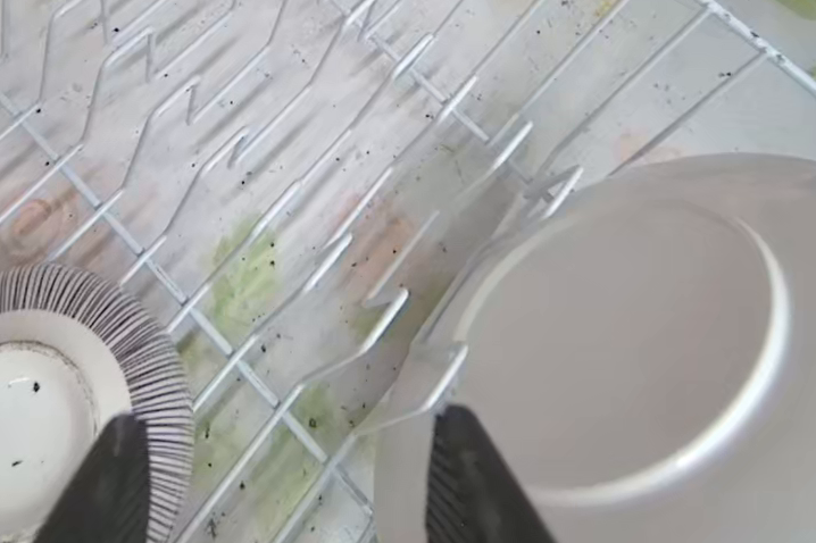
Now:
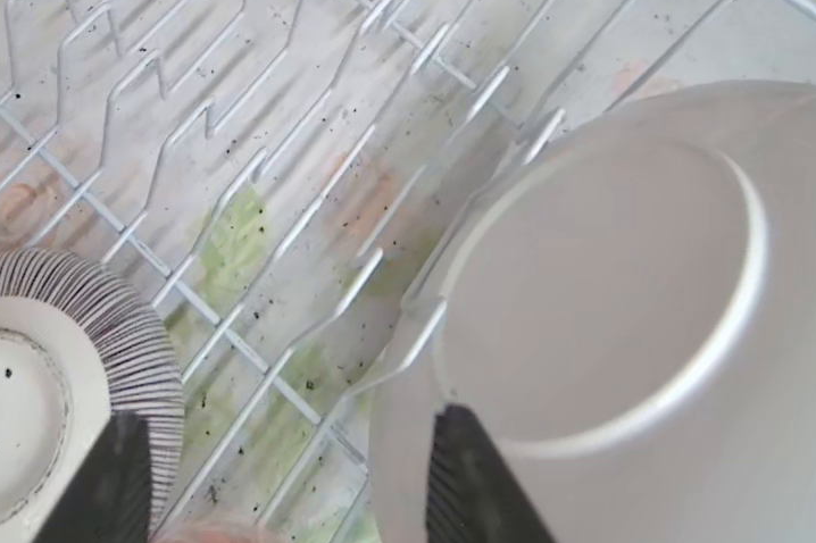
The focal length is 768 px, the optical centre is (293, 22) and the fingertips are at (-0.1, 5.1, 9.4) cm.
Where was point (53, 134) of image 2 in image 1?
[76, 151]
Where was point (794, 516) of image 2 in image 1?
out of view
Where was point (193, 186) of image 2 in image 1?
[208, 215]
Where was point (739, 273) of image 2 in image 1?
[762, 341]
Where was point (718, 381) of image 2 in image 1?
[738, 446]
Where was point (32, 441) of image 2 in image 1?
[57, 458]
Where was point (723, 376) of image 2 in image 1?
[742, 441]
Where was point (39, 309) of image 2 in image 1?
[67, 324]
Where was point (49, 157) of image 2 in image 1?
[71, 174]
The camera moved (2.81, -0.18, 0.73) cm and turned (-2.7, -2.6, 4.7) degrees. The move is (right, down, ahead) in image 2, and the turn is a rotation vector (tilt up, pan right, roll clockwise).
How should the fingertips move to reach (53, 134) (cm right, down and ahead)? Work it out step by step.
Match in image 1: (76, 151)
Lens distortion: small
With the camera's turn undone = (76, 151) rotated by (2.7, 2.6, -4.7) degrees = (124, 128)
Disparity in x = 124 - 53 = 71 px
Pixels from centre = 124 - 293 = -169 px
Depth = (focal length * move right - pixels from centre * move ahead) / disparity = (768 * 2.81 - (-169) * 0.73) / 71 = (2158.08 - (-123.37)) / 71 = 2281.45 / 71 = 32.1 cm
Right of the camera ≈ -10.0 cm
Down from the camera ≈ 4.4 cm
Offset = (right, down, depth) - fingertips = (-10.0, 4.4, 32.1) - (-0.1, 5.1, 9.4) = (-9.9, -0.7, 22.7) cm
Would the fingertips close on that exact spot? no
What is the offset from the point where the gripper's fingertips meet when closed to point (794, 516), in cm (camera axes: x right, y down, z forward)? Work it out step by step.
Match in image 1: out of view, so can't triangulate
Depth ≈ 16.3 cm
Right of the camera ≈ 10.7 cm
Down from the camera ≈ 9.8 cm
Offset = (right, down, depth) - fingertips = (10.7, 9.8, 16.3) - (-0.1, 5.1, 9.4) = (10.8, 4.7, 6.9) cm
Would the fingertips close on that exact spot? no
